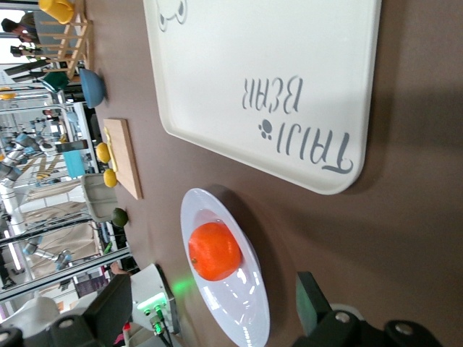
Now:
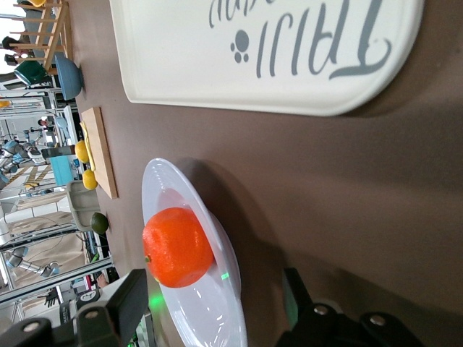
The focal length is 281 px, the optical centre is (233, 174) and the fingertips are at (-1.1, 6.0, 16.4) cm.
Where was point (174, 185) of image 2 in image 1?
[211, 208]
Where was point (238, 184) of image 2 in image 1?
[260, 211]
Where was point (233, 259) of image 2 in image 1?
[257, 262]
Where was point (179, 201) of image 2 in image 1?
[213, 217]
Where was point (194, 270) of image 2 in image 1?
[227, 268]
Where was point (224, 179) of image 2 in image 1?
[249, 206]
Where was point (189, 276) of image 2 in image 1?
[224, 273]
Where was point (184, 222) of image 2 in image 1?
[220, 235]
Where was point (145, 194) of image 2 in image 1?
[185, 210]
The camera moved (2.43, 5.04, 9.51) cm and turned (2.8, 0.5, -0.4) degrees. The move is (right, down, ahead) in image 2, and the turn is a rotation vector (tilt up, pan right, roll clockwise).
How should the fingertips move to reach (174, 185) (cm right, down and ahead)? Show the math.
Same point in image 1: (211, 208)
Lens distortion: small
Without the rotation = (211, 208) rotated by (-2.8, -0.5, 0.4) degrees = (208, 222)
Disparity in y = 222 − 185 = 37 px
Pixels from centre = 222 − 174 = 48 px
Depth = (focal length × move down − pixels from centre × move ahead) / disparity = (281 × 5.04 − 48 × 9.51) / 37 = (1416.24 − 456.48) / 37 = 959.76 / 37 = 25.9 cm
Right of the camera = (x − centre x) × depth / focal length = (174 − 233) × 25.9 / 281 = -5.4 cm
Down from the camera = (y − centre y) × depth / focal length = (185 − 174) × 25.9 / 281 = 1.0 cm
Offset = (right, down, depth) − fingertips = (-5.4, 1.0, 25.9) − (-1.1, 6.0, 16.4) = (-4.3, -5.0, 9.5) cm
Between the fingers? no
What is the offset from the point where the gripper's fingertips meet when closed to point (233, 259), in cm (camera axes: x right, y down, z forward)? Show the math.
Same point in image 1: (257, 262)
Lens distortion: small
Without the rotation = (257, 262) rotated by (-2.8, -0.5, 0.4) degrees = (254, 277)
Disparity in x = 254 − 233 = 21 px
Pixels from centre = 254 − 233 = 21 px
Depth = (focal length × move right − pixels from centre × move ahead) / disparity = (281 × 2.43 − 21 × 9.51) / 21 = (682.83 − 199.71) / 21 = 483.12 / 21 = 23.0 cm
Right of the camera = (x − centre x) × depth / focal length = (233 − 233) × 23.0 / 281 = 0.0 cm
Down from the camera = (y − centre y) × depth / focal length = (259 − 174) × 23.0 / 281 = 7.0 cm
Offset = (right, down, depth) − fingertips = (0.0, 7.0, 23.0) − (-1.1, 6.0, 16.4) = (1.1, 1.0, 6.6) cm
Between the fingers? no
